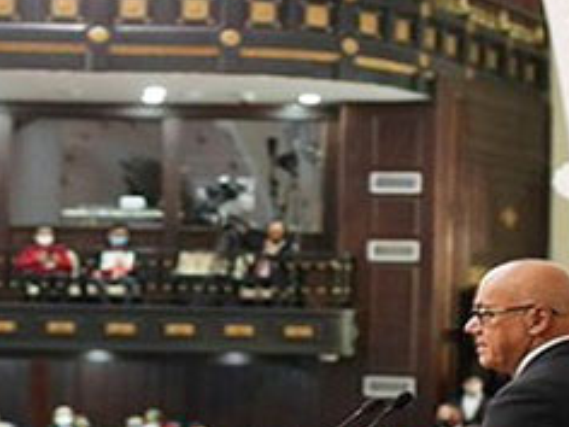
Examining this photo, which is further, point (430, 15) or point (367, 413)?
point (430, 15)

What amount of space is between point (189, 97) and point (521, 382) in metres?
18.4

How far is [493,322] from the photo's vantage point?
3861 mm

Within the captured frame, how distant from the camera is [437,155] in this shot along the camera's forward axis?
835 inches

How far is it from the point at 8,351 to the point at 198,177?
3.91 metres

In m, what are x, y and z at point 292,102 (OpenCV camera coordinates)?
(0.10, -1.50, 22.08)

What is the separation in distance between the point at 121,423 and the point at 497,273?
18.7m

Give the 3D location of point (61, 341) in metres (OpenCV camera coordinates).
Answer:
(-2.75, 1.58, 19.66)

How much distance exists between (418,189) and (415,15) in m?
2.56

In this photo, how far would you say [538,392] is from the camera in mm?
3647

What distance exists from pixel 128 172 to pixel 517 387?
19090mm

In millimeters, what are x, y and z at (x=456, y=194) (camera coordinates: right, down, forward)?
(2222, -239, 21511)

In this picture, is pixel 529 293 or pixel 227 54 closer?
pixel 529 293

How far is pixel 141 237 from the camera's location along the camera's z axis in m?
22.4

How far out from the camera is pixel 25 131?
73.8 feet

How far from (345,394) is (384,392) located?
1.71 ft

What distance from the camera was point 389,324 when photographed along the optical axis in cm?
2131

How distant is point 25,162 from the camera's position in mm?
22486

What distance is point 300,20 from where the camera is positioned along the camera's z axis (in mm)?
18904

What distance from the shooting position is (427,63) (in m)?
20.2
